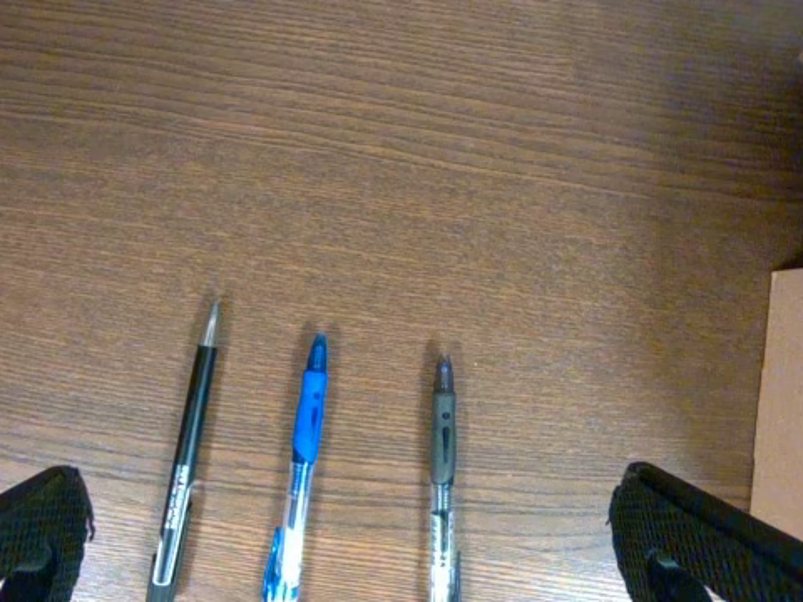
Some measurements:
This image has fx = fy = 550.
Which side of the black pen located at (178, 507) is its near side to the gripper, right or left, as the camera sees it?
right
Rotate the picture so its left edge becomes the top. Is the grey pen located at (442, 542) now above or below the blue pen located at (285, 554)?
below
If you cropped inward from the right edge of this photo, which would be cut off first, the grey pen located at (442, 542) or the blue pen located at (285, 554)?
the grey pen
